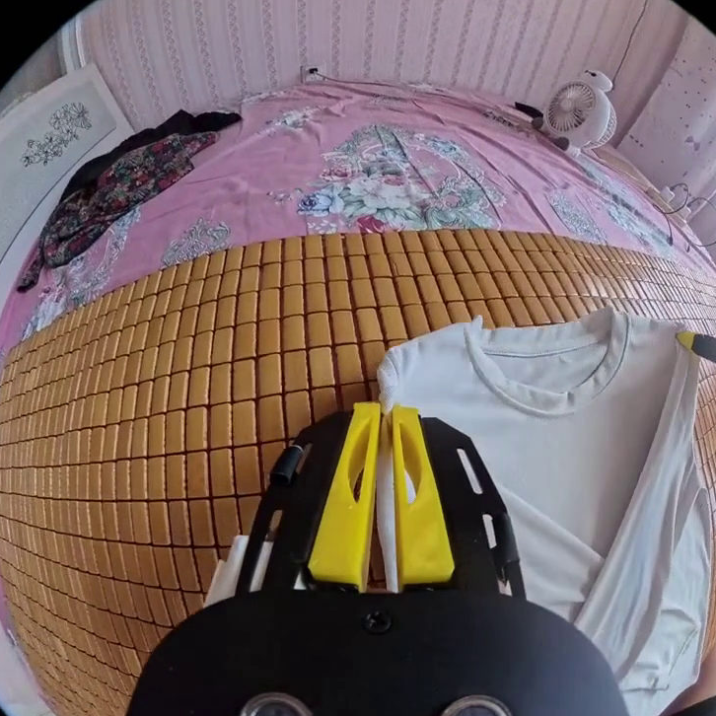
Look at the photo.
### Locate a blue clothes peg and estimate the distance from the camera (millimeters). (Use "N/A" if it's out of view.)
N/A

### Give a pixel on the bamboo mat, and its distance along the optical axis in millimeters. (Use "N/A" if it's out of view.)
x=157, y=394, 220 mm

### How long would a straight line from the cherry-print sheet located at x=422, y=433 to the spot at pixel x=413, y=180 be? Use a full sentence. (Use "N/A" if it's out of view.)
N/A

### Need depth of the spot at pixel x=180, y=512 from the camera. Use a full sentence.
The photo places the spot at pixel x=180, y=512 at a depth of 174 mm.

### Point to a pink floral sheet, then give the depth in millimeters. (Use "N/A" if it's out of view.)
x=386, y=158, 414 mm

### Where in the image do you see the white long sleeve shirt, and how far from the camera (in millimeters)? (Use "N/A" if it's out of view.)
x=541, y=453, 193 mm

